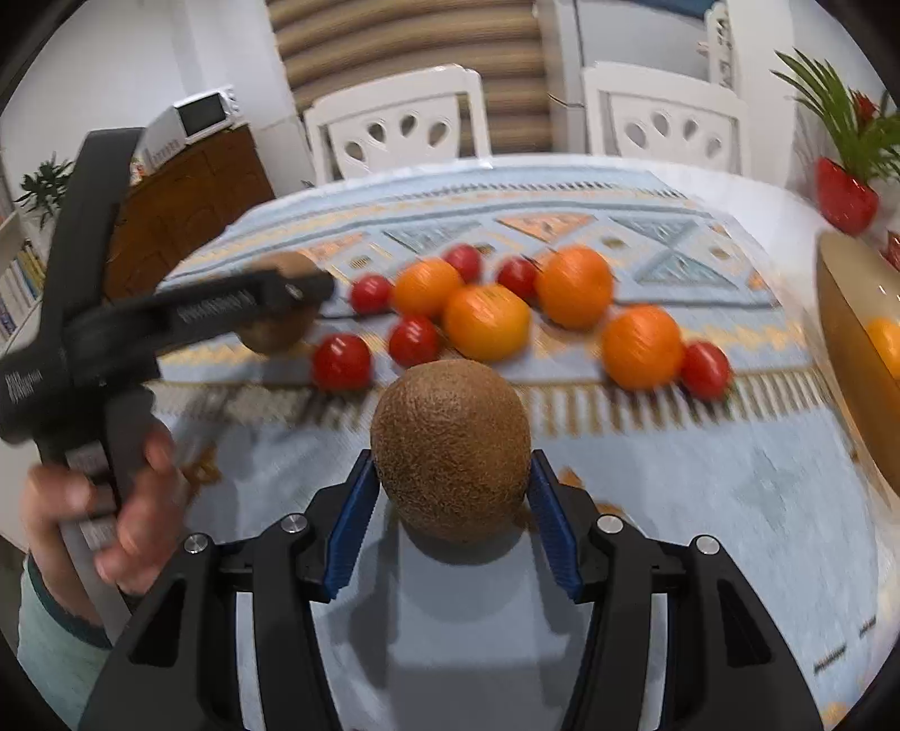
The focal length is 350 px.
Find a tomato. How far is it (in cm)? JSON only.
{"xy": [342, 359], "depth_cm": 16.5}
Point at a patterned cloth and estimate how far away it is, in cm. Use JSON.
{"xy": [436, 635], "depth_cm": 10.0}
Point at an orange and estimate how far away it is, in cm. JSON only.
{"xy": [573, 283], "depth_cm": 16.4}
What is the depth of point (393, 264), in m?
0.26
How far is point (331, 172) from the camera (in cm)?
62.7
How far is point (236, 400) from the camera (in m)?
0.20
